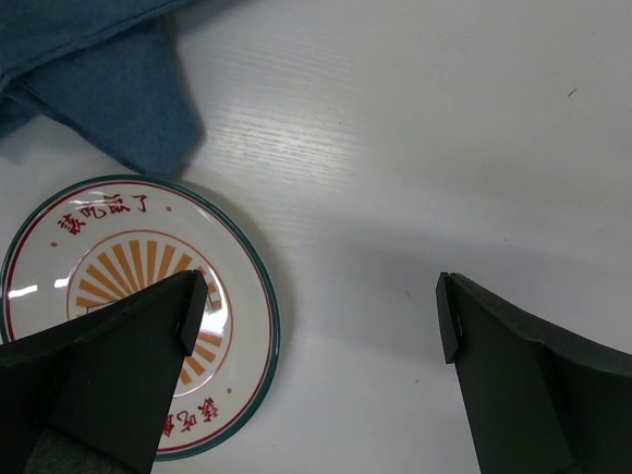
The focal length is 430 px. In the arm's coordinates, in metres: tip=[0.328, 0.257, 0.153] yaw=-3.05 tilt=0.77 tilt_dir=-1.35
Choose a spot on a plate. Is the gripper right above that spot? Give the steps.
Plate: pixel (111, 235)
Spot straight below the gripper: (354, 235)
Error right in the picture ≈ -0.167 m
Error up in the picture ≈ -0.002 m
Picture right, in the arm's axes = (cos(yaw), sin(yaw)) = (cos(-3.05), sin(-3.05)) = (-0.996, -0.091)
Picture up, in the arm's axes = (-sin(yaw), cos(yaw)) = (0.091, -0.996)
Move = error right × picture right + error up × picture up = -0.167 × (-0.996, -0.091) + (-0.002) × (0.091, -0.996) = (0.166, 0.017) m
Goal = tip + move = (0.328, 0.257) + (0.166, 0.017) = (0.494, 0.274) m
Distance to move = √(0.166² + 0.017²) = 0.167 m
Lined up (within 0.02 m)? 0.167 ≥ 0.02, so no
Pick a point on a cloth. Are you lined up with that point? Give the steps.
Cloth: pixel (75, 51)
Spot straight below the gripper: (354, 235)
Error right in the picture ≈ -0.159 m
Error up in the picture ≈ 0.111 m
Picture right, in the arm's axes = (cos(yaw), sin(yaw)) = (cos(-3.05), sin(-3.05)) = (-0.996, -0.091)
Picture up, in the arm's axes = (-sin(yaw), cos(yaw)) = (0.091, -0.996)
Move = error right × picture right + error up × picture up = -0.159 × (-0.996, -0.091) + 0.111 × (0.091, -0.996) = (0.168, -0.096) m
Goal = tip + move = (0.328, 0.257) + (0.168, -0.096) = (0.496, 0.161) m
Distance to move = √(0.168² + (-0.096)²) = 0.193 m
Lined up (within 0.02 m)? 0.193 ≥ 0.02, so no
